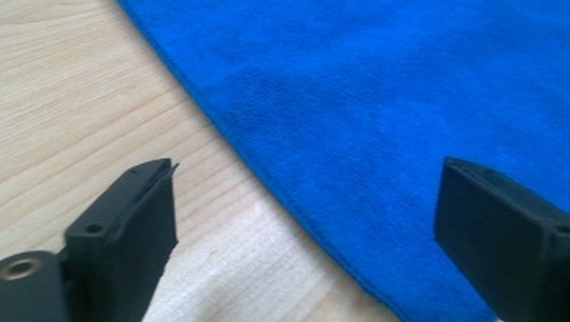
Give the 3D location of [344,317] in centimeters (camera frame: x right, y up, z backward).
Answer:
(2.1, -5.6, -13.7)

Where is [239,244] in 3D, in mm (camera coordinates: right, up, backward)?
(-18, -33, -149)

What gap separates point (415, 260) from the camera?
5.83 inches

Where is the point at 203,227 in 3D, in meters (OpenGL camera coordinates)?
(-0.033, -0.027, -0.151)

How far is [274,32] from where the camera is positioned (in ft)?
0.691

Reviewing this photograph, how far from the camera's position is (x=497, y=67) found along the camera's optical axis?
20.9cm

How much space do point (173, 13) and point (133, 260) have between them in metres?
0.182

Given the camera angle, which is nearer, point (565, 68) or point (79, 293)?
point (79, 293)

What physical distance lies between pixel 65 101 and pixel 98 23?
5.9 centimetres

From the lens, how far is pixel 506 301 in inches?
3.11

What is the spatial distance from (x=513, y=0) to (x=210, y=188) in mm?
223

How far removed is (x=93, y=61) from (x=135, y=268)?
162mm

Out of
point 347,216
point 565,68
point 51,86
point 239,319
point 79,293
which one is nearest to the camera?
point 79,293

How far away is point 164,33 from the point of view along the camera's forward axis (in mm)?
205

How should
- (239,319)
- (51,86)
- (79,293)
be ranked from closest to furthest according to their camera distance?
(79,293) < (239,319) < (51,86)

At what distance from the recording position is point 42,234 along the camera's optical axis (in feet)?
0.476

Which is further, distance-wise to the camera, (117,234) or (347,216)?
(347,216)

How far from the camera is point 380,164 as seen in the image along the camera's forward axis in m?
0.170

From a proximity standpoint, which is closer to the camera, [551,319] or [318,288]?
[551,319]

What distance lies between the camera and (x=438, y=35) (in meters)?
0.218

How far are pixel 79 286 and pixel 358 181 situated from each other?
0.122m

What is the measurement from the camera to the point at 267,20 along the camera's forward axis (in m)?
0.217

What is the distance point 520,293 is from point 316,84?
0.137m
